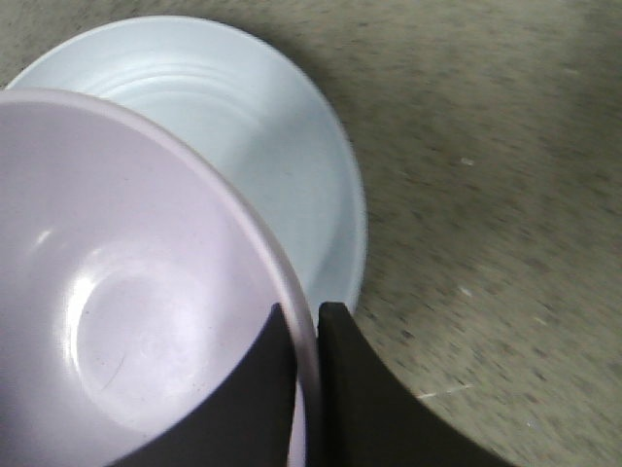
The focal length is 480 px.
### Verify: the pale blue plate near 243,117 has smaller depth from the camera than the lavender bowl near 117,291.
No.

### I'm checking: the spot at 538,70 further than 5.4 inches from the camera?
Yes.

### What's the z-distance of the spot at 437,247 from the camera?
0.238 meters.

